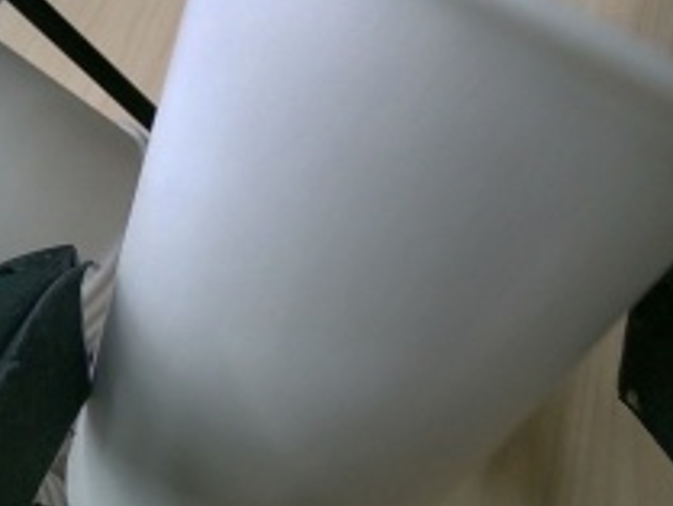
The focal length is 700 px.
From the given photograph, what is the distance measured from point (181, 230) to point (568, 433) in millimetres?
107

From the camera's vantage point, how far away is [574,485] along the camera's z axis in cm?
14.9

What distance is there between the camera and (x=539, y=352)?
0.08m

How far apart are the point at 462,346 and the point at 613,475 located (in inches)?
3.49

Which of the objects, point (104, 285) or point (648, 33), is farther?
point (648, 33)

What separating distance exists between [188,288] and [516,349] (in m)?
0.04

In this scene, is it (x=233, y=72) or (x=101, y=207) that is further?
(x=101, y=207)

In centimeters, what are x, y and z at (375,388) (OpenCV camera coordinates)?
(0.4, 1.5, 8.0)

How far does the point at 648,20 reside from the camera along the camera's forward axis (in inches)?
8.04

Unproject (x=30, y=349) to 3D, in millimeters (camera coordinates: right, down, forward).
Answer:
(-33, 11, 74)

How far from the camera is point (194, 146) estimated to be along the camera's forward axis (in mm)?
78

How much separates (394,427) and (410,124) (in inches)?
1.48

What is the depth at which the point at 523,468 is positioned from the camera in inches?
6.13

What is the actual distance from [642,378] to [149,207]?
0.222ft

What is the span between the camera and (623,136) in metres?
0.06

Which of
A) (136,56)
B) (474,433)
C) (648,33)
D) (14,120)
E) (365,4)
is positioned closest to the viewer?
(365,4)

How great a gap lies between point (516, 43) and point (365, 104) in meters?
0.01

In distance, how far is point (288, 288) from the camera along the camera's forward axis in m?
0.08

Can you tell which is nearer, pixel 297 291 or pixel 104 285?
pixel 297 291

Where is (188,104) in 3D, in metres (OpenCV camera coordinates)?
(-0.017, -0.017, 0.079)

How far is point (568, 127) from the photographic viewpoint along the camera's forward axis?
63 mm

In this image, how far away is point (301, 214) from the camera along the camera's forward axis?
0.07 meters

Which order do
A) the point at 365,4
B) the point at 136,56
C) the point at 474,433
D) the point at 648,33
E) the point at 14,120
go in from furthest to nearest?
the point at 136,56 → the point at 648,33 → the point at 14,120 → the point at 474,433 → the point at 365,4
